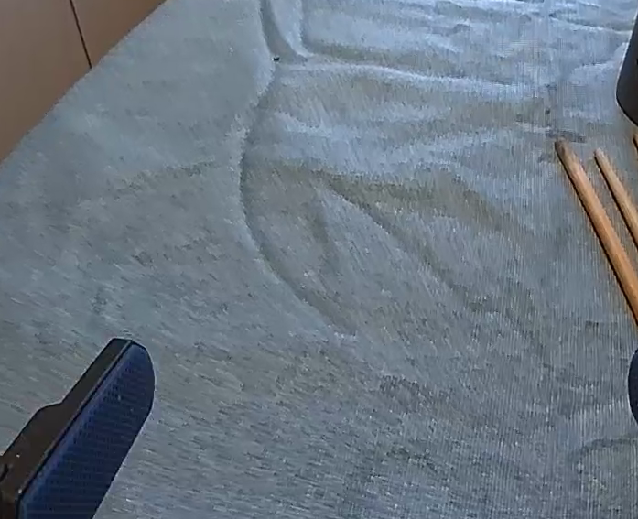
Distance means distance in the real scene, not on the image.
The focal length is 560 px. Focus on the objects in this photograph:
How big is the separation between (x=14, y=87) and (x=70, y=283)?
3.000ft

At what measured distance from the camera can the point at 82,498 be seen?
8.4 centimetres

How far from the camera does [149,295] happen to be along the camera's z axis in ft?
0.764

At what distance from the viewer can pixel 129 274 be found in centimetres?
24.1

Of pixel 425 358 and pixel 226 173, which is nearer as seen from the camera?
pixel 425 358

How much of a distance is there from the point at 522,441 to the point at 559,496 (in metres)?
0.024

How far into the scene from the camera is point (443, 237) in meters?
0.241

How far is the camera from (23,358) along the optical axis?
8.45 inches

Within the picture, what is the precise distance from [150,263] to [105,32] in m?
1.116

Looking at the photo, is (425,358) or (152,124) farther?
(152,124)

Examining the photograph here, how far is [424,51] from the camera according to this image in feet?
1.112

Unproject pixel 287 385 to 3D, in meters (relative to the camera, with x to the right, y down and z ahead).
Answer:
(-0.012, 0.046, 0.202)

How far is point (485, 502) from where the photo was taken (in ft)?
0.546

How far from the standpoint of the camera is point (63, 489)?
7.9 cm

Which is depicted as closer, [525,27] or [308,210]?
[308,210]

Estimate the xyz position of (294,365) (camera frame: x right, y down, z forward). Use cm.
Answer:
(-1.0, 4.0, 20.8)

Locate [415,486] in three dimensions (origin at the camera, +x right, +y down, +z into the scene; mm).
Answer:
(29, 76, 174)

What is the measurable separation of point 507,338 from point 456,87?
167 millimetres

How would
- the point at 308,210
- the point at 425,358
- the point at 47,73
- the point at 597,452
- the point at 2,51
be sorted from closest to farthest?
1. the point at 597,452
2. the point at 425,358
3. the point at 308,210
4. the point at 2,51
5. the point at 47,73

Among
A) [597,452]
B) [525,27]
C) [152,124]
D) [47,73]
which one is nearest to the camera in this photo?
[597,452]

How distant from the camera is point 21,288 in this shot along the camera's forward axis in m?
0.239

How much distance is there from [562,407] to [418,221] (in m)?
0.104

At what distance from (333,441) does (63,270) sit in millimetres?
146
